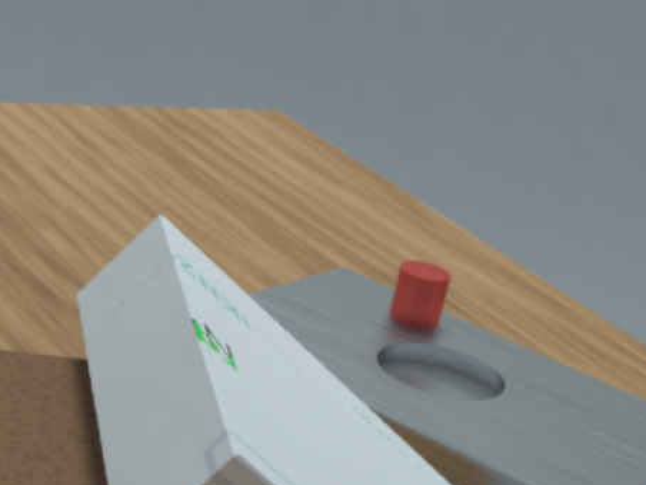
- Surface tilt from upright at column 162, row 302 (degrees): 36 deg
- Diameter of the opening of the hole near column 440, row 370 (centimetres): 2.9 centimeters
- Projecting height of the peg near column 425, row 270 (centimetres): 1.2 centimeters
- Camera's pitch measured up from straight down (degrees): 71 deg
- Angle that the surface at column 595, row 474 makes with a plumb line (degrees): 90 deg
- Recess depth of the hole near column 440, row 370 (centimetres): 0.4 centimeters
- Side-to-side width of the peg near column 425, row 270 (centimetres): 1.2 centimeters
